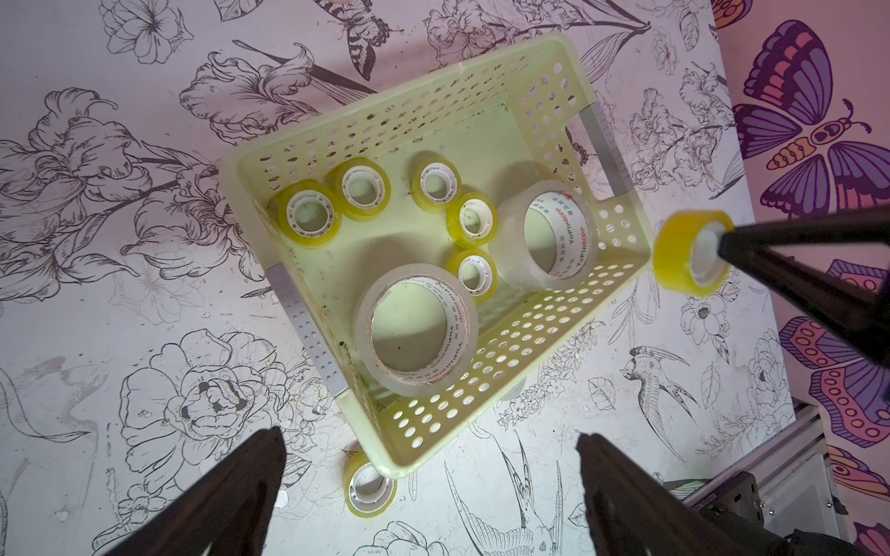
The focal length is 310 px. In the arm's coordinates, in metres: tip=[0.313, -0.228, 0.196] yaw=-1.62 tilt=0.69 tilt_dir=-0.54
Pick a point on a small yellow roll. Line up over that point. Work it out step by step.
Small yellow roll: at (471, 217)
Spot straight below the gripper: (354, 367)
Offset right in the image ≈ 0.112 m
Offset up in the image ≈ 0.130 m
Image right, in the arm's axes = (cos(yaw), sin(yaw)) = (cos(-1.62), sin(-1.62)) = (-0.049, -0.999)
Image up, in the arm's axes = (-sin(yaw), cos(yaw)) = (0.999, -0.049)
Move = offset right × image right + offset up × image up = 0.112 × (-0.049, -0.999) + 0.130 × (0.999, -0.049) = (0.124, -0.118) m
Target = tip + move = (0.313, -0.228) + (0.124, -0.118) = (0.437, -0.346) m
Length of the move = √(0.124² + (-0.118)²) = 0.171 m
Already lined up (within 0.02 m)? 0.171 ≥ 0.02, so no
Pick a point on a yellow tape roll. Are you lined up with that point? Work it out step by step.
Yellow tape roll: at (690, 269)
Spot straight below the gripper: (354, 367)
Offset right in the image ≈ 0.166 m
Offset up in the image ≈ 0.061 m
Image right, in the arm's axes = (cos(yaw), sin(yaw)) = (cos(-1.62), sin(-1.62)) = (-0.049, -0.999)
Image up, in the arm's axes = (-sin(yaw), cos(yaw)) = (0.999, -0.049)
Move = offset right × image right + offset up × image up = 0.166 × (-0.049, -0.999) + 0.061 × (0.999, -0.049) = (0.053, -0.169) m
Target = tip + move = (0.313, -0.228) + (0.053, -0.169) = (0.366, -0.397) m
Length of the move = √(0.053² + (-0.169)²) = 0.177 m
Lined up (within 0.02 m)? 0.177 ≥ 0.02, so no
